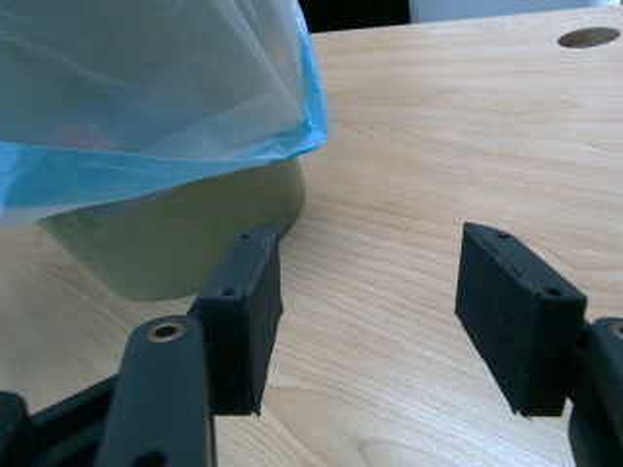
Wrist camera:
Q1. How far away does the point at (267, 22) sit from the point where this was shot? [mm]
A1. The depth is 199 mm.

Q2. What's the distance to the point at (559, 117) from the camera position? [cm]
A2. The camera is 28.9 cm from the point at (559, 117).

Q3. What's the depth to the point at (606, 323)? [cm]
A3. Depth: 6.6 cm.

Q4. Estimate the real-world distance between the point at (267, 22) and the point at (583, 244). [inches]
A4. ~7.3 in

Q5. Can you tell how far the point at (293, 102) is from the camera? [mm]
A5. The point at (293, 102) sits about 214 mm away.

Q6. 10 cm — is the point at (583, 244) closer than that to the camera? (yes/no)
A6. No

